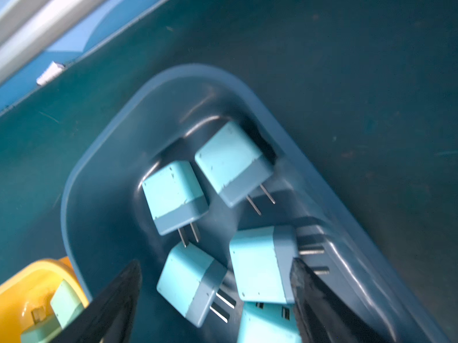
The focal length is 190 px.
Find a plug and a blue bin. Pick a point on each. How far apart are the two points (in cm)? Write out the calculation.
Plug: at (235, 166), depth ≈ 13.1 cm
Blue bin: at (94, 219), depth ≈ 15.6 cm
Offset in the image plane ≈ 11.7 cm
Depth offset = 15.6 − 13.1 = 2.5 cm
Straight-line distance = √(offset in the image plane² + depth offset²) = √(11.7² + 2.5²) = 12.0 cm
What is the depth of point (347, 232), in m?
0.076
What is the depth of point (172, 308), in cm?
16.7
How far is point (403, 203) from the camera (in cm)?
12.1
